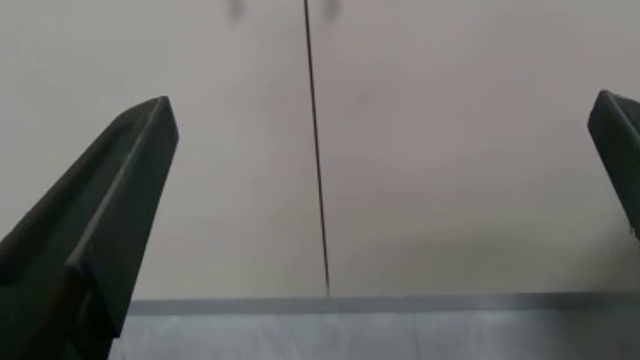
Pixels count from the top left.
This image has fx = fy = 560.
Question: Is the spot at (259, 232) further away from the camera than the cabinet doors at (320, 45)? Return JSON.
Answer: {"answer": true}

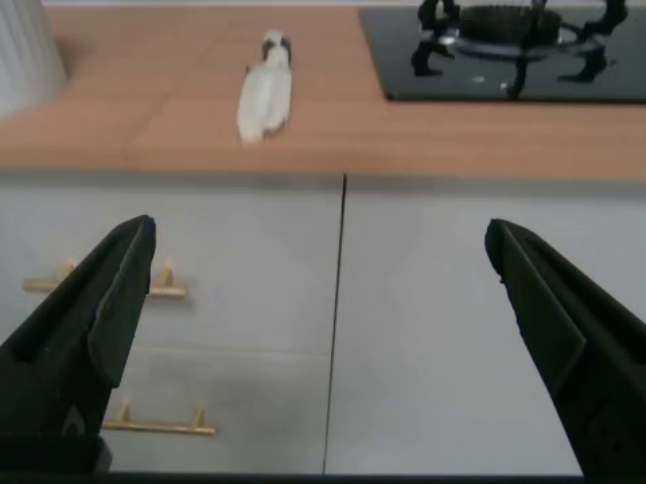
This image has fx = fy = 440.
Question: Is the knife at (265, 92) further away from the camera than the spot at (24, 281)? Return JSON.
Answer: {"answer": false}

